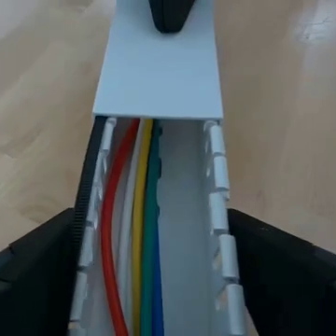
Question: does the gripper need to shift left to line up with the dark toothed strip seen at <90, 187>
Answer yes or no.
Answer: yes

